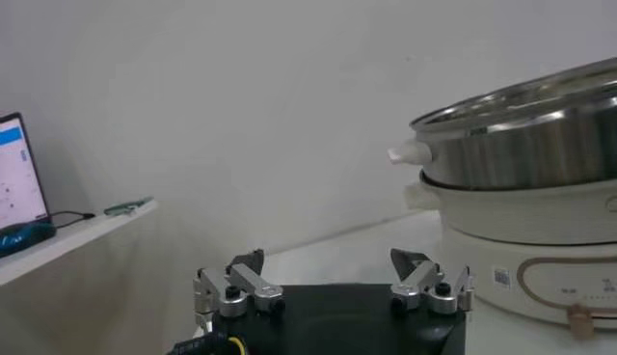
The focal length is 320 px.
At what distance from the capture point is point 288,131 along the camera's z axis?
2.330 ft

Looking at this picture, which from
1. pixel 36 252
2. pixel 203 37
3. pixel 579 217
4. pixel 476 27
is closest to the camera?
pixel 579 217

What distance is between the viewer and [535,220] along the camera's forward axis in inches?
11.09

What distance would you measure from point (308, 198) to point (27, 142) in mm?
626

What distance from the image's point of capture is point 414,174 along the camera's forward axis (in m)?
0.710

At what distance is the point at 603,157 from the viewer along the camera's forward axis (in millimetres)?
245

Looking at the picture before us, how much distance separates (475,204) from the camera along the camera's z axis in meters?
0.320

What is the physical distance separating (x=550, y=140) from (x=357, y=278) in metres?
0.353

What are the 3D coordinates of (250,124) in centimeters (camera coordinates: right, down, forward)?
(-13.1, -12.9, 71.4)

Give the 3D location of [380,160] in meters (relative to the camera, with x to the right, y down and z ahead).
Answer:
(0.159, -0.049, 0.708)

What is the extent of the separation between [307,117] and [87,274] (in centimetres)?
70.7

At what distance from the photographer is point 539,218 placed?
279mm

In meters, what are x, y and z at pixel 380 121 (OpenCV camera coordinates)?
(0.155, -0.133, 0.689)

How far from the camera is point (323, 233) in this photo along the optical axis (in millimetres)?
757

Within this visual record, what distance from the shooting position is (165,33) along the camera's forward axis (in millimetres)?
688

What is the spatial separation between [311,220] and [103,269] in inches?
22.19

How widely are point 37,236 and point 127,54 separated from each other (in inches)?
16.86

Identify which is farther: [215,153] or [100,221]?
[215,153]

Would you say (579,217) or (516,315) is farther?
(516,315)

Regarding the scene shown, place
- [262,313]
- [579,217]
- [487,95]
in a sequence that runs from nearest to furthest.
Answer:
[262,313], [579,217], [487,95]

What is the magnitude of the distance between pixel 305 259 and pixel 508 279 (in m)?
0.427

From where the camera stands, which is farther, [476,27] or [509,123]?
[476,27]

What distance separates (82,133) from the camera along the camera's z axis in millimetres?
752
